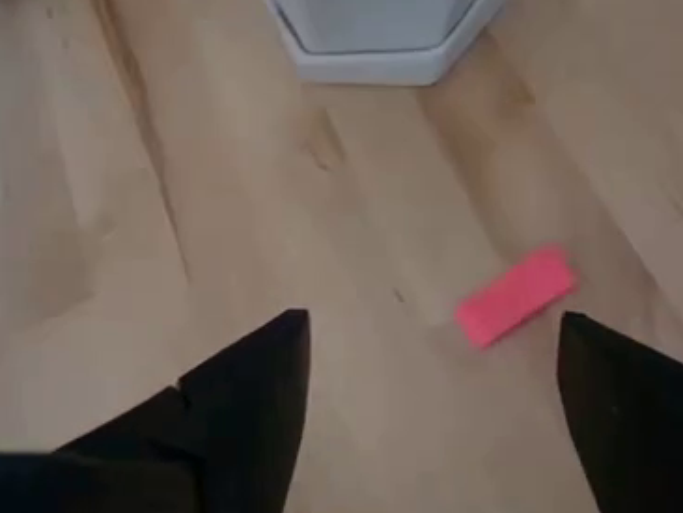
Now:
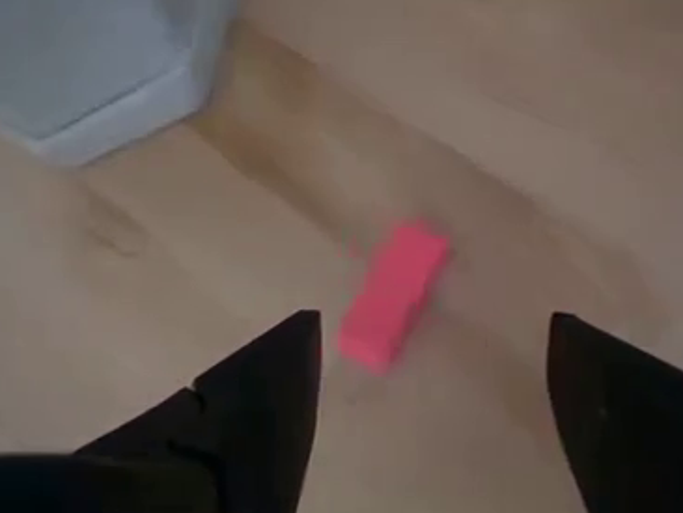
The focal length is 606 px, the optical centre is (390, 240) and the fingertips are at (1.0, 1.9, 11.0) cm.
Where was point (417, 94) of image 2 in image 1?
[605, 161]
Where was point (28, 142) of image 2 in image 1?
[296, 51]
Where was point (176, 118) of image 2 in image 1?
[411, 84]
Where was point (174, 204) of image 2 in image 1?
[379, 149]
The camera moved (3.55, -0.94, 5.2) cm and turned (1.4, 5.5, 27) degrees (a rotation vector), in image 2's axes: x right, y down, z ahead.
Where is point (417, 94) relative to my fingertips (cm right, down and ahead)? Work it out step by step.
Same point in image 1: (605, 161)
Lens distortion: small
With the camera's turn undone = (605, 161) rotated by (-1.4, -5.5, -27) degrees = (489, 104)
Disparity in x = 489 - 417 = 72 px
Pixels from centre = 489 - 390 = 99 px
Depth = (focal length * move right - pixels from centre * move ahead) / disparity = (606 * 3.55 - 99 * 5.2) / 72 = (2151.3 - 514.8) / 72 = 1636.5 / 72 = 22.7 cm
Right of the camera = (x - centre x) * depth / focal length = (417 - 390) * 22.7 / 606 = 1.0 cm
Down from the camera = (y - centre y) * depth / focal length = (94 - 240) * 22.7 / 606 = -5.5 cm
Offset = (right, down, depth) - fingertips = (1.0, -5.5, 22.7) - (1.0, 1.9, 11.0) = (0.0, -7.4, 11.7) cm
Between the fingers? no
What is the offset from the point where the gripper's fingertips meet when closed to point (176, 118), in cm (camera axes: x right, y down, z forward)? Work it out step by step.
Same point in image 1: (411, 84)
Lens distortion: small
With the camera's turn undone = (411, 84) rotated by (-1.4, -5.5, -27) degrees = (285, 119)
Disparity in x = 285 - 176 = 109 px
Pixels from centre = 285 - 390 = -105 px
Depth = (focal length * move right - pixels from centre * move ahead) / disparity = (606 * 3.55 - (-105) * 5.2) / 109 = (2151.3 - (-546)) / 109 = 2697.3 / 109 = 24.7 cm
Right of the camera = (x - centre x) * depth / focal length = (176 - 390) * 24.7 / 606 = -8.7 cm
Down from the camera = (y - centre y) * depth / focal length = (118 - 240) * 24.7 / 606 = -5.0 cm
Offset = (right, down, depth) - fingertips = (-8.7, -5.0, 24.7) - (1.0, 1.9, 11.0) = (-9.7, -6.9, 13.7) cm
Between the fingers? no
